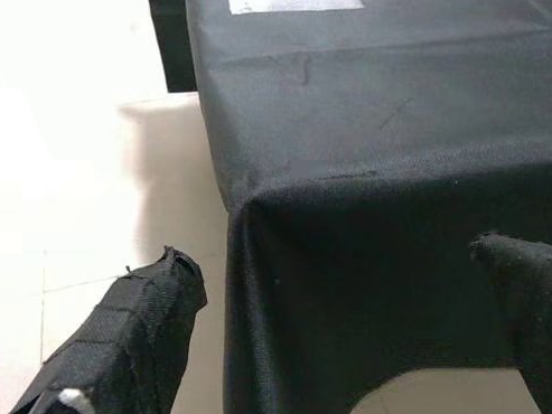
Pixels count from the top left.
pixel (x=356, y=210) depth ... 18 centimeters.
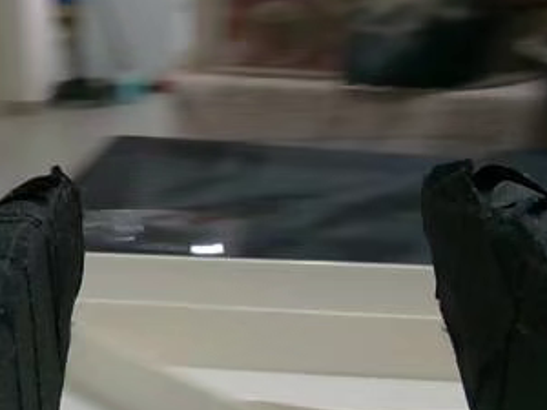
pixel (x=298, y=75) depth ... 104 centimeters.
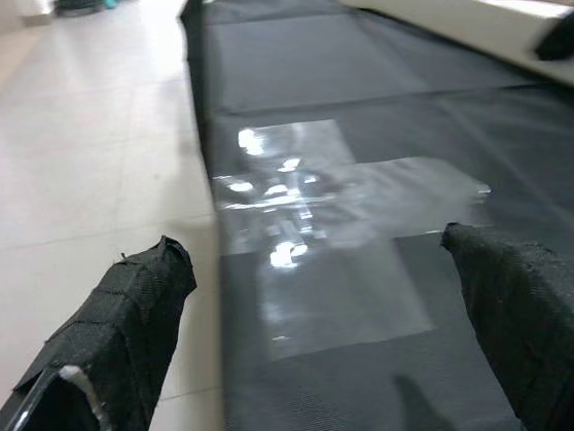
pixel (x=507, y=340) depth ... 8 centimeters.
